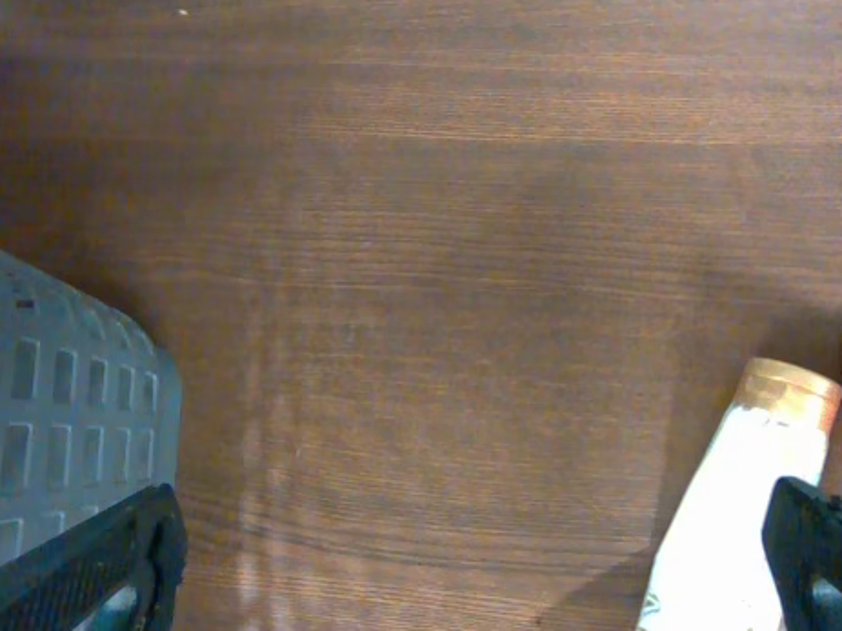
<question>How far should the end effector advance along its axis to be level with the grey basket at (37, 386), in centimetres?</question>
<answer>13.3 centimeters</answer>
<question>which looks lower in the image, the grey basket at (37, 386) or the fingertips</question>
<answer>the fingertips</answer>
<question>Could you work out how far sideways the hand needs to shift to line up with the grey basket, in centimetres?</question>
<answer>left: 18.4 centimeters</answer>
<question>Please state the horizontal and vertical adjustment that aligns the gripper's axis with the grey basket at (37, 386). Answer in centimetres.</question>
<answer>left: 18.4 centimeters; down: 6.6 centimeters</answer>
